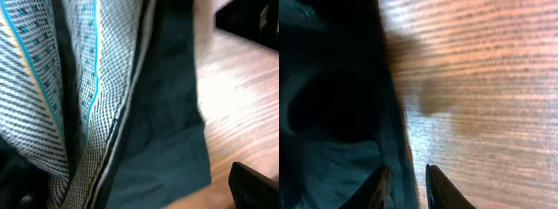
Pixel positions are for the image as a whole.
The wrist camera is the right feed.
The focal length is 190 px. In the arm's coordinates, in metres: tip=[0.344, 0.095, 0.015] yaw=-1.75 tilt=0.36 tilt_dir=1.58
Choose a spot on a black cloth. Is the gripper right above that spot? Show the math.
Black cloth: at (328, 116)
Going straight down, the gripper lands at: (422, 140)
Error right in the picture: about -0.071 m
Error up in the picture: about 0.003 m
Picture right, in the arm's axes = (cos(yaw), sin(yaw)) = (cos(-1.75), sin(-1.75)) = (-0.178, -0.984)
Picture up, in the arm's axes = (-sin(yaw), cos(yaw)) = (0.984, -0.178)
Move = error right * picture right + error up * picture up = -0.071 * (-0.178, -0.984) + 0.003 * (0.984, -0.178) = (0.016, 0.069) m
New position = tip + move = (0.344, 0.095) + (0.016, 0.069) = (0.360, 0.164) m
Length of the move = sqrt(0.016^2 + 0.069^2) = 0.071 m
Lined up (within 0.02 m)? 0.071 >= 0.02, so no
